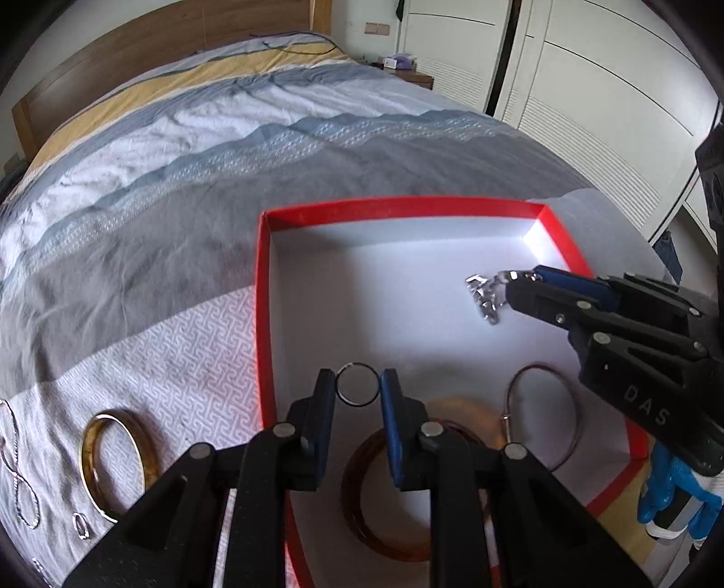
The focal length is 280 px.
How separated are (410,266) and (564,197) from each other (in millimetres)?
263

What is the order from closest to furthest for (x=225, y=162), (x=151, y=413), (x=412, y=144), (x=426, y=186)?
(x=151, y=413) → (x=426, y=186) → (x=225, y=162) → (x=412, y=144)

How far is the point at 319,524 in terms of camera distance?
96 millimetres

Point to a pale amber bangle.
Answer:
(351, 490)

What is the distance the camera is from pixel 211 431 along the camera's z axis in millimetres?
116

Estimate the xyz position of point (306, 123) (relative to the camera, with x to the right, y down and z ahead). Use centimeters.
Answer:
(-6.7, -23.5, 30.2)

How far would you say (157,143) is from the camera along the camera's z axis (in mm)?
308

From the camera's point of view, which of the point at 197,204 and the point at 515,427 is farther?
the point at 197,204

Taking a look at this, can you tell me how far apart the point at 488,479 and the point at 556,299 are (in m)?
0.080

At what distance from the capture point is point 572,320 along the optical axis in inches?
3.46

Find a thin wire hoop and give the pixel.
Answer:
[568,410]

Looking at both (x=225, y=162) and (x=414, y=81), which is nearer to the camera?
(x=225, y=162)

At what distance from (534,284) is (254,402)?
15.0cm

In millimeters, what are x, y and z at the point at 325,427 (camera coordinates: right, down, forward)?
(-11, 42, 87)

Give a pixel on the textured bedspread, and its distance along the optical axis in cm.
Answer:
(190, 344), 13.8 cm

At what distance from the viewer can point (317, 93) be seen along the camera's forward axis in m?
0.434

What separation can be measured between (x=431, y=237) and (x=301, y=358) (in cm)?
11.5

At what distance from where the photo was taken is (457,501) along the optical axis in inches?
1.95

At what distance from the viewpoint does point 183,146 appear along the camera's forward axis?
28.9 centimetres

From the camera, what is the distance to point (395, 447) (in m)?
0.075
